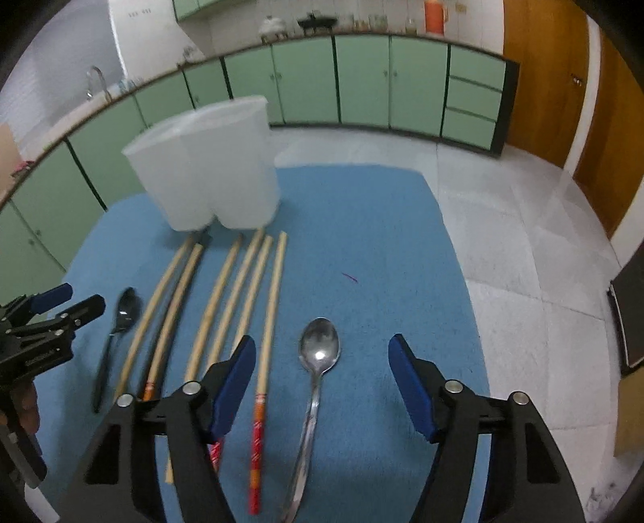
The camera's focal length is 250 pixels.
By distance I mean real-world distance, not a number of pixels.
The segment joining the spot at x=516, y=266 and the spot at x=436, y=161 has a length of 3 ft.
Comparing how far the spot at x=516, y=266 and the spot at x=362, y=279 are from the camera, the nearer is the spot at x=362, y=279.
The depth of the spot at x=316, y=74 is 4 ft.
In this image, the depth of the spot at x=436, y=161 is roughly 4 ft.
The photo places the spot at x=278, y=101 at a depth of 5 ft.
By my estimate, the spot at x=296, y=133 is 5 ft from the camera.
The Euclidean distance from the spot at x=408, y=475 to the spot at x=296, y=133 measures 6 ft.
